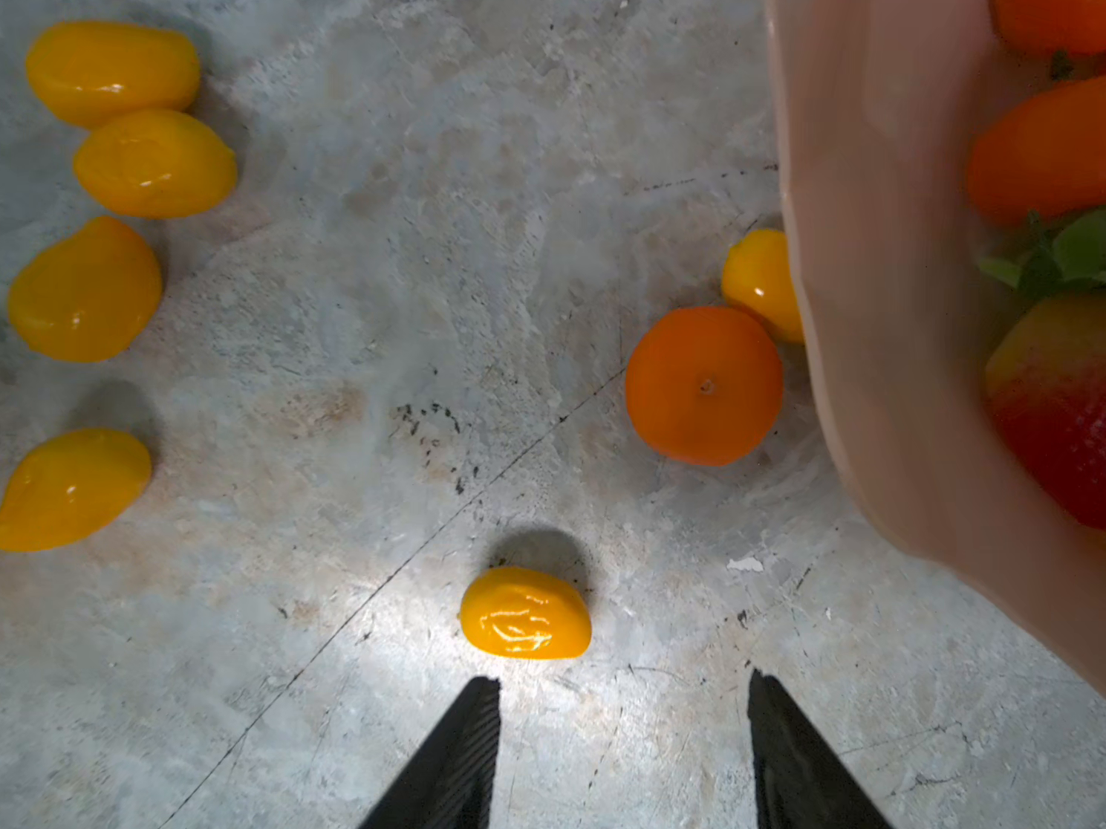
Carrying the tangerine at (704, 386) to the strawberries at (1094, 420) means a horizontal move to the right in the frame.
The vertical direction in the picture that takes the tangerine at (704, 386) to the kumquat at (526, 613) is down.
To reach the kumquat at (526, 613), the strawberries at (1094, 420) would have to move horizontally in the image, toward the left.
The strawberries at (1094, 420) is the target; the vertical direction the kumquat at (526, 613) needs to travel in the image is up.
